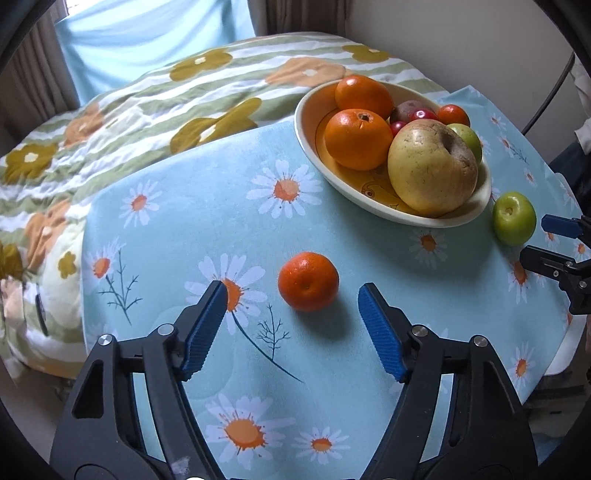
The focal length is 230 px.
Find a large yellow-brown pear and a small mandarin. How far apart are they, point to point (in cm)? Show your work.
Large yellow-brown pear: pixel (432, 169), depth ≈ 11.8 cm
Small mandarin: pixel (308, 281), depth ≈ 12.3 cm
Gap in the image plane ≈ 10.1 cm
Depth gap = 12.3 − 11.8 = 0.5 cm
Total distance = √(gap in the image plane² + depth gap²) = √(10.1² + 0.5²) = 10.1 cm
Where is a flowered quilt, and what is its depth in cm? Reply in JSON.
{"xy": [111, 122], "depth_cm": 56.0}
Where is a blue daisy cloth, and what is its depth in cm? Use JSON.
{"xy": [222, 222], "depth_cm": 17.5}
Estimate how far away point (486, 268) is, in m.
0.150
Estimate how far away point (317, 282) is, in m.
0.123
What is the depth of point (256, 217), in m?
0.176
